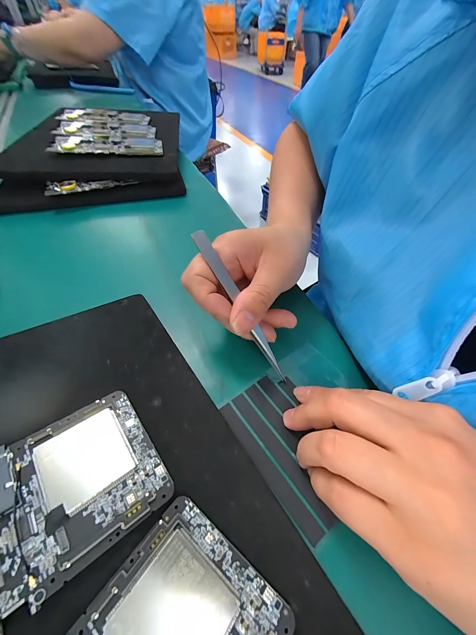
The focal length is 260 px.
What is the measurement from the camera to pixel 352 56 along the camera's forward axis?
20.2 centimetres

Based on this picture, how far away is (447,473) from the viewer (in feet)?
0.33

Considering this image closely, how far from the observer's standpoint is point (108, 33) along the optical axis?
0.64 metres

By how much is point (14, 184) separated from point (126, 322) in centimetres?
28.8

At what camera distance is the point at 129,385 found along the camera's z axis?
6.89 inches

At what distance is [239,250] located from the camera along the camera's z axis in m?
0.18

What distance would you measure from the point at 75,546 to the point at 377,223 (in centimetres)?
26.1

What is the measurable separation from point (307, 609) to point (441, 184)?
0.24 m

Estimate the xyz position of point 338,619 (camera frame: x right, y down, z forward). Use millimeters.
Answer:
(45, 137, 116)

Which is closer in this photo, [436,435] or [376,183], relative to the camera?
[436,435]

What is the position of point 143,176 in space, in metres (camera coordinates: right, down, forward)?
(-0.129, -0.192, 0.350)

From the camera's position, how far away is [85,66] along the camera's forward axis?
715 mm

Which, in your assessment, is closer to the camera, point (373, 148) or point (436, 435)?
point (436, 435)

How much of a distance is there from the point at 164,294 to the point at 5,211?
213mm

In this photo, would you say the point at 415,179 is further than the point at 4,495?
Yes

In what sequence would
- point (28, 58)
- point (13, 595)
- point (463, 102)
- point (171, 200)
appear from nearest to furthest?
point (13, 595)
point (463, 102)
point (171, 200)
point (28, 58)

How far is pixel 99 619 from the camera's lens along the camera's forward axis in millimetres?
105

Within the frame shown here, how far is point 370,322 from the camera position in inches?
7.46

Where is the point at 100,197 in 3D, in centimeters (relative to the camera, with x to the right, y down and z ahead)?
(-18.2, -15.8, 34.0)

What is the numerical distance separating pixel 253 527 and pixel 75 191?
39.6cm

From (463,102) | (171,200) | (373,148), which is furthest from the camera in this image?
(171,200)

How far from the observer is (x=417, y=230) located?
0.559 ft

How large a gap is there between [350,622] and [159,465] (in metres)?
0.11
